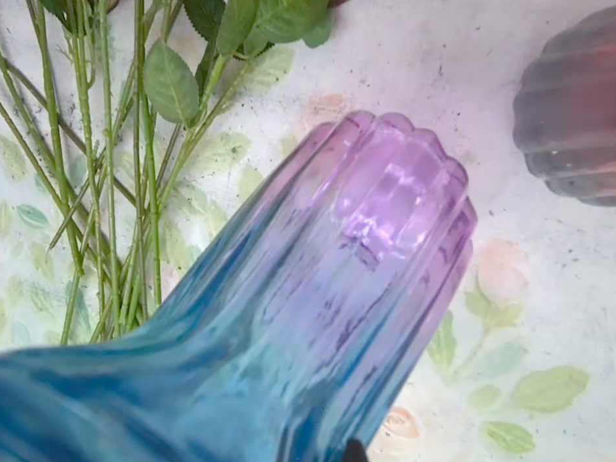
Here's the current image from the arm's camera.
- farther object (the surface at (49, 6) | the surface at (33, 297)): surface at (33, 297)
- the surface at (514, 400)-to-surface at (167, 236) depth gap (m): 0.051
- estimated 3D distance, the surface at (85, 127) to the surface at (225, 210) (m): 0.128
